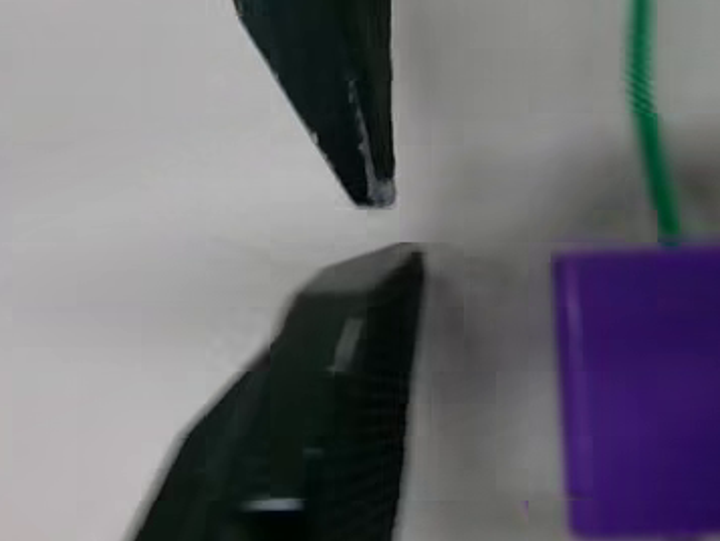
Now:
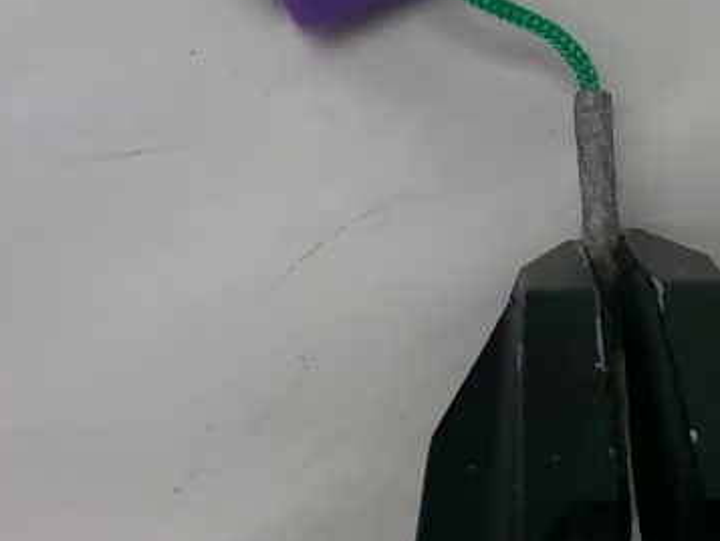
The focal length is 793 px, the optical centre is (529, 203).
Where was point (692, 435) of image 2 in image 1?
on the gripper
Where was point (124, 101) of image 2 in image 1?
[325, 247]
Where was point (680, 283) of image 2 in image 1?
on the gripper
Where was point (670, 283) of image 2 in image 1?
on the gripper
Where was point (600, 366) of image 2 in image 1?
on the gripper
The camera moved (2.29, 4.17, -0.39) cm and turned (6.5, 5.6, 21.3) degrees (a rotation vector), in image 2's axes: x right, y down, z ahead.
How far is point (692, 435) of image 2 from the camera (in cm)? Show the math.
In image 1: it moves with the camera, so can't triangulate
Depth by eye ≈ 6.4 cm
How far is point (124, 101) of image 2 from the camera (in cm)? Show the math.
In image 1: (325, 247)
Lens distortion: small
Corrected for the turn = (325, 247) rotated by (-6.5, -5.6, -21.3) degrees = (286, 429)
Parallax in y = 429 − 101 = 328 px
Pixels from centre = 429 − 203 = 226 px
Depth = (focal length × move down − pixels from centre × move ahead) / parallax = (793 × 4.17 − 226 × (-0.39)) / 328 = (3306.81 − (-88.14)) / 328 = 3394.95 / 328 = 10.4 cm
